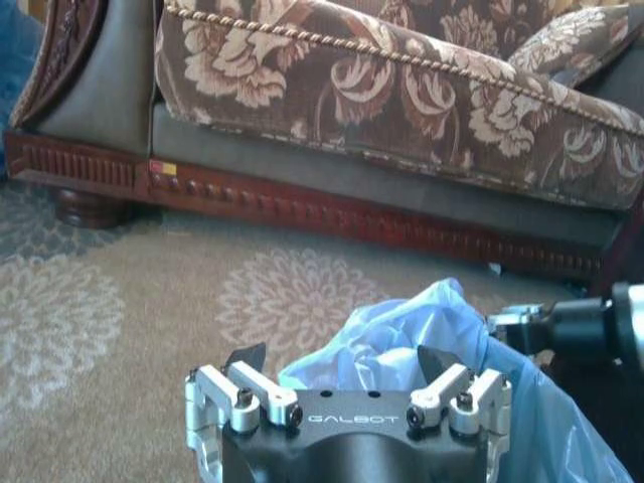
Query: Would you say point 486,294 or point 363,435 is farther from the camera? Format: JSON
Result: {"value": "point 486,294"}
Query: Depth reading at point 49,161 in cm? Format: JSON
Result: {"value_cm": 68.1}
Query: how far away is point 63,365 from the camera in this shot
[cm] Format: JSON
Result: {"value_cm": 50.9}
